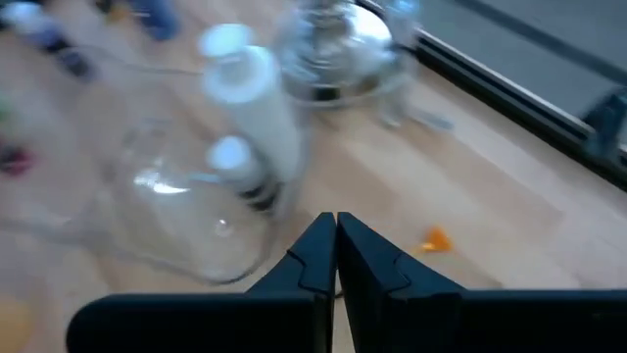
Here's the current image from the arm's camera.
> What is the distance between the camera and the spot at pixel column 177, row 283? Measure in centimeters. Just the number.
30
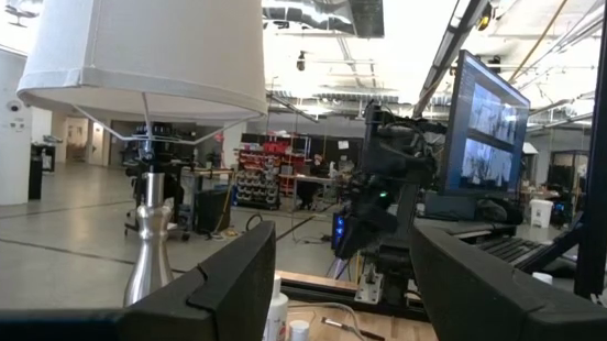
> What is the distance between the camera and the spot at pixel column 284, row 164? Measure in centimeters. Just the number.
567
